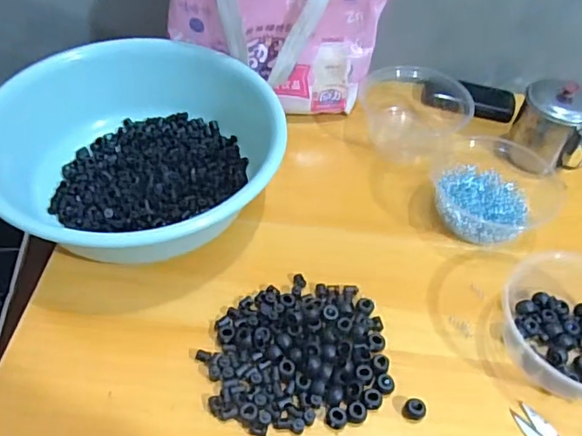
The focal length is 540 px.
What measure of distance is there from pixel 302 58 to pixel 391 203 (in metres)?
0.20

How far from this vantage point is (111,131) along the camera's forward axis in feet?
2.17

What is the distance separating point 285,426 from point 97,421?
157 millimetres

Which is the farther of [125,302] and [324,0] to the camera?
[324,0]

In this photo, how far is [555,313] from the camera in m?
0.52

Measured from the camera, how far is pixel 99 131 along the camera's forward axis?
65.6 cm

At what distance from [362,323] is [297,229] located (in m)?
0.13

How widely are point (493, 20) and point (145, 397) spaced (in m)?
0.65

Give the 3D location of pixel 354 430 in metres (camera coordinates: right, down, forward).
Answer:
(0.052, 0.177, 0.447)

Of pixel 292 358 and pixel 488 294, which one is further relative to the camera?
pixel 488 294

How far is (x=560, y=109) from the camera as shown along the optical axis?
63.4cm

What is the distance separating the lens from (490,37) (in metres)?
0.75

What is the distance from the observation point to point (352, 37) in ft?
2.15

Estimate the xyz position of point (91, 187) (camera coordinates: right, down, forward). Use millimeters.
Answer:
(-221, -34, 598)

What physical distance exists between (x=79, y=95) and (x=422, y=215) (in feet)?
1.38

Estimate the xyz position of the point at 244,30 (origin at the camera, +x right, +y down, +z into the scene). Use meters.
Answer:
(-0.052, -0.209, 0.611)

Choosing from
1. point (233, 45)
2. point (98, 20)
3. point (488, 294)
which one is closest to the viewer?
point (488, 294)

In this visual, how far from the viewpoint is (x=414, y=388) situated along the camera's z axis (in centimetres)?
47.1

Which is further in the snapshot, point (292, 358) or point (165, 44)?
point (165, 44)

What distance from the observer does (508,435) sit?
452 millimetres

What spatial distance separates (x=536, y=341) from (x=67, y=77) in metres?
0.57

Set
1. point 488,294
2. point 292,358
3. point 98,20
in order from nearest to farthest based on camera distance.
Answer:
point 292,358 < point 488,294 < point 98,20

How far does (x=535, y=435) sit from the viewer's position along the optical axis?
456 mm
